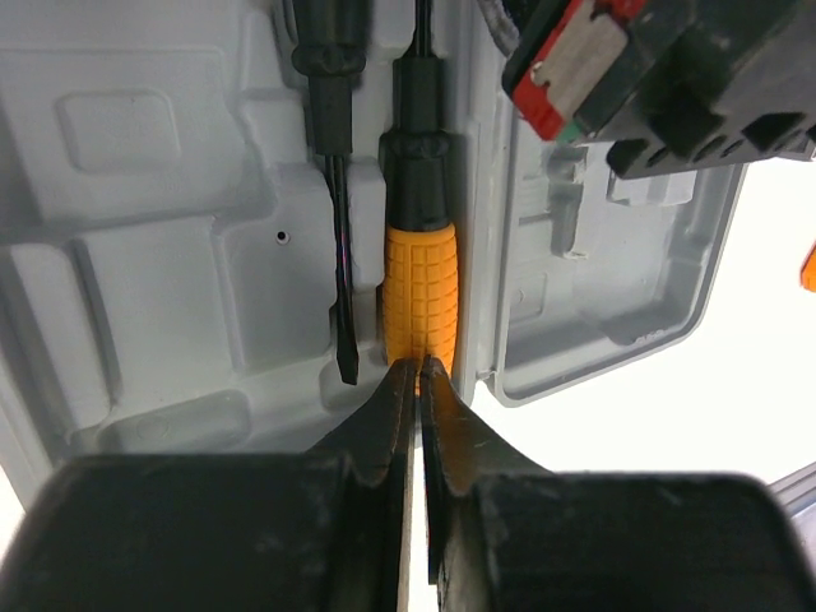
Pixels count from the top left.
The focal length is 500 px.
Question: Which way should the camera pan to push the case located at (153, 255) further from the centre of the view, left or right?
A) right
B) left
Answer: A

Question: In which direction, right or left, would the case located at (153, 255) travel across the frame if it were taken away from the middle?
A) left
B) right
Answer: A

